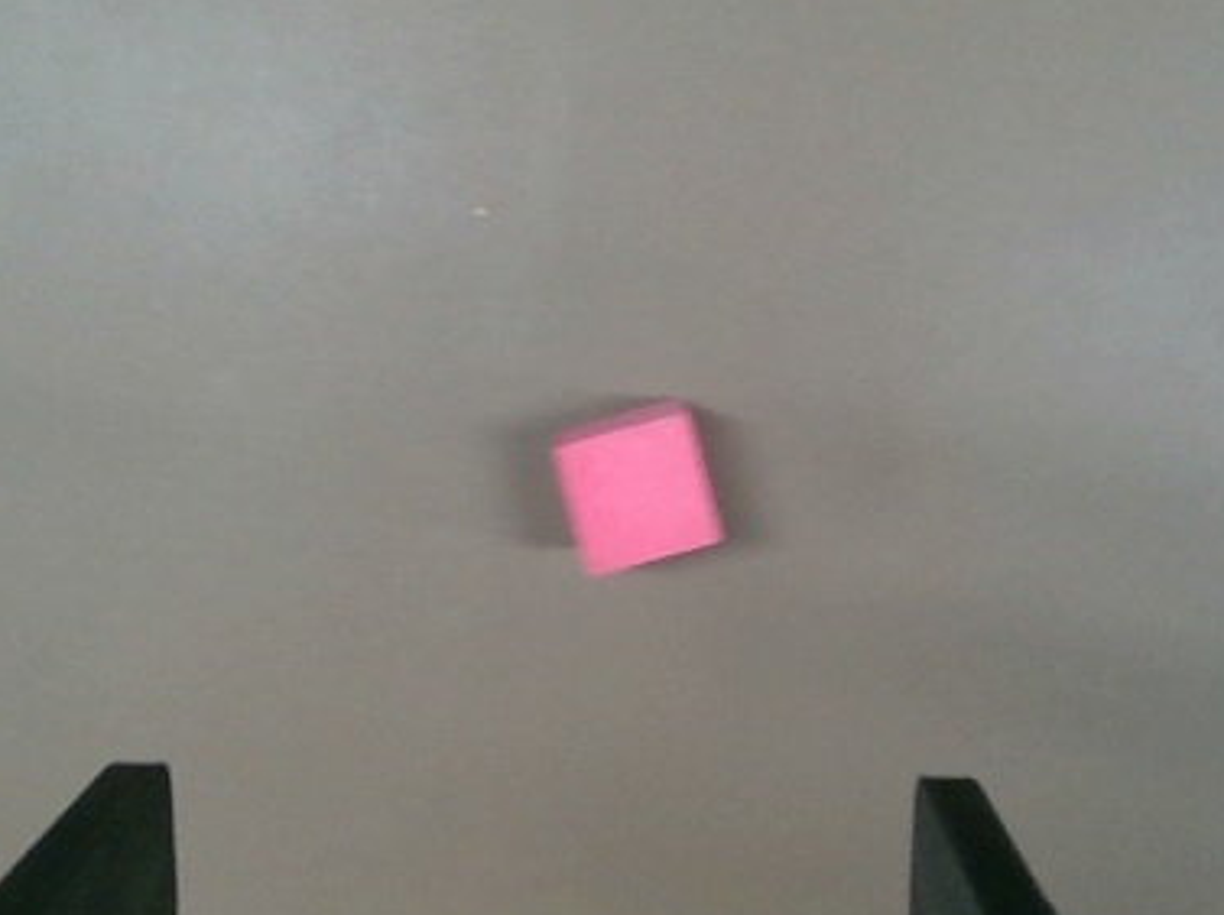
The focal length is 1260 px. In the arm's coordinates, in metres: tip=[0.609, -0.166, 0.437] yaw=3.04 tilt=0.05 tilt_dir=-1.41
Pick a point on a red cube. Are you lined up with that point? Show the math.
Red cube: pixel (637, 491)
Spot straight below the gripper: (614, 482)
Gap right in the image ~ 0.010 m
Gap up in the image ~ -0.004 m
Image right, in the arm's axes = (cos(yaw), sin(yaw)) = (cos(3.04), sin(3.04)) = (-0.995, 0.101)
Image up, in the arm's axes = (-sin(yaw), cos(yaw)) = (-0.101, -0.995)
Move = gap right * image right + gap up * image up = 0.010 * (-0.995, 0.101) + (-0.004) * (-0.101, -0.995) = (-0.010, 0.005) m
New position = tip + move = (0.609, -0.166) + (-0.010, 0.005) = (0.599, -0.161) m
Length of the move = sqrt((-0.010)**2 + 0.005**2) = 0.011 m
Lined up (within 0.02 m)? 0.011 < 0.02, so yes
